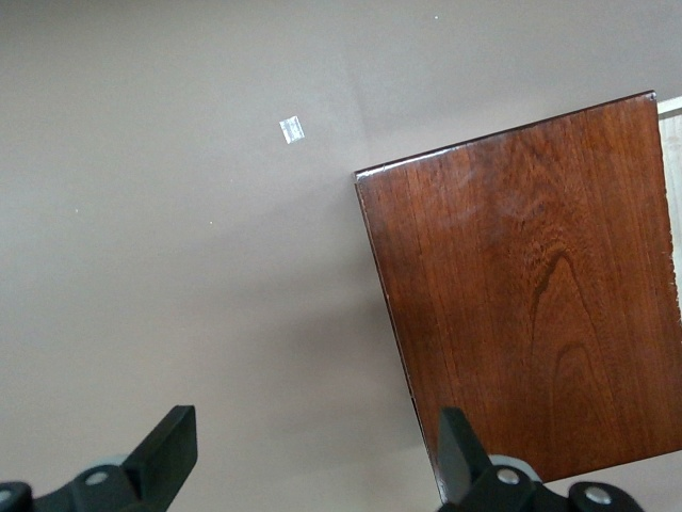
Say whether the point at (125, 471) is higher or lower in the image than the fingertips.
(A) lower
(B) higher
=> A
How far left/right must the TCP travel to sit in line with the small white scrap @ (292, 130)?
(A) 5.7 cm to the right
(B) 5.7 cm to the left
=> B
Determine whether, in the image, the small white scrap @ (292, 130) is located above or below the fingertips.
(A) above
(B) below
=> A
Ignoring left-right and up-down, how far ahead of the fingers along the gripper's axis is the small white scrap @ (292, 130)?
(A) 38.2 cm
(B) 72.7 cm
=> A
